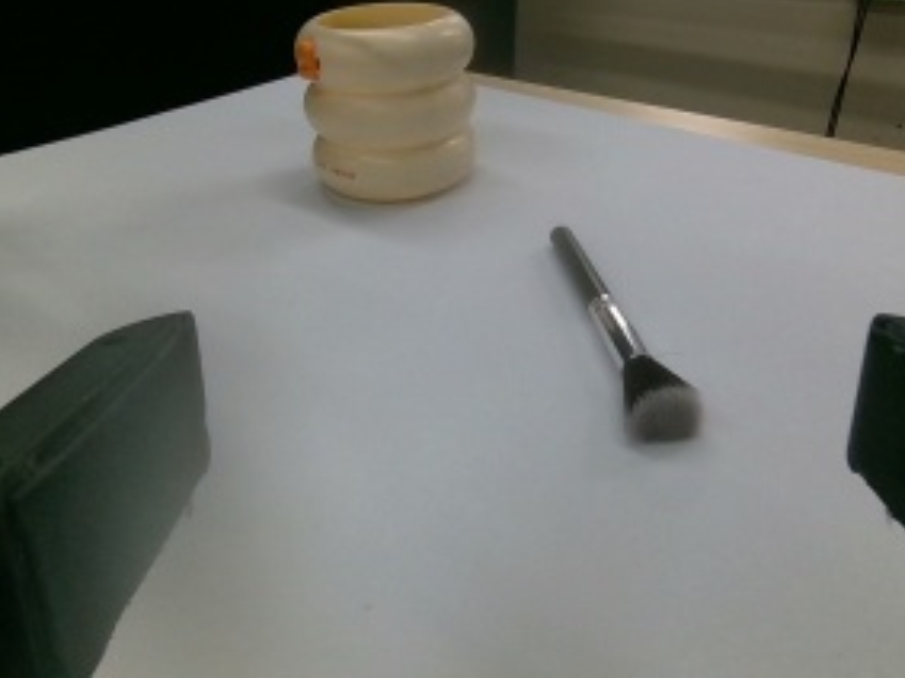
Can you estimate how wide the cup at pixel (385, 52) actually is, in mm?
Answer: 95 mm
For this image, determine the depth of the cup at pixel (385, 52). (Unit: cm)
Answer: 36.4 cm
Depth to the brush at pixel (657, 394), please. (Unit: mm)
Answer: 230 mm
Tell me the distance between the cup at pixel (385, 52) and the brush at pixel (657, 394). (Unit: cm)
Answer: 23.3 cm
